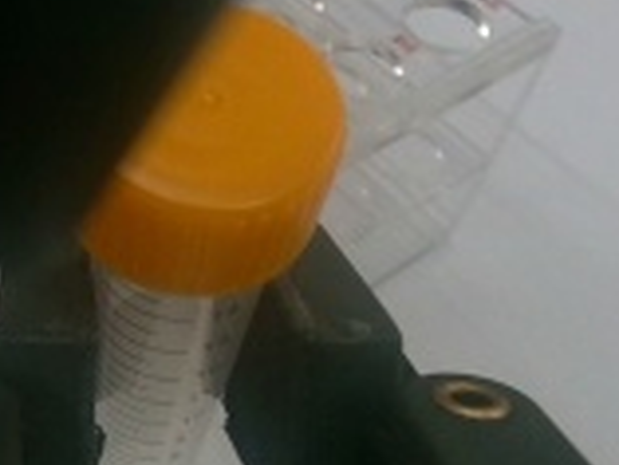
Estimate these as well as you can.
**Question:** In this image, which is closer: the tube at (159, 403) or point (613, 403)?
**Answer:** tube at (159, 403)

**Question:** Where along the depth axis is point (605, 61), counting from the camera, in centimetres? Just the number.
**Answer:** 30.2

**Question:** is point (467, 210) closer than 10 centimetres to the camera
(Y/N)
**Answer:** N

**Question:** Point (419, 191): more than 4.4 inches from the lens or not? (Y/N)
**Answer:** Y

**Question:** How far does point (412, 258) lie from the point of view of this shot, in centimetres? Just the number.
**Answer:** 24.1

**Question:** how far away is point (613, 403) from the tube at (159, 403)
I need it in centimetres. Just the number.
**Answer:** 16.8

